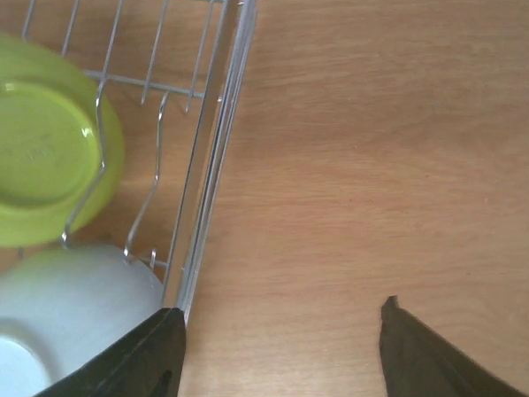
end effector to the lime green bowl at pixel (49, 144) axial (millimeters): 83
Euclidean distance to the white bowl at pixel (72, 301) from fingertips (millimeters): 117
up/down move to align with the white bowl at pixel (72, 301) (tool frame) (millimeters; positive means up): -38
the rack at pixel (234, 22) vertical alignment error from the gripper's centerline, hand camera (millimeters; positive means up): 81
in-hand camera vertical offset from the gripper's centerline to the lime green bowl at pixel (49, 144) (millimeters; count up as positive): 28
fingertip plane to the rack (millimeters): 203
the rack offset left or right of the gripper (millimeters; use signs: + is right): -35
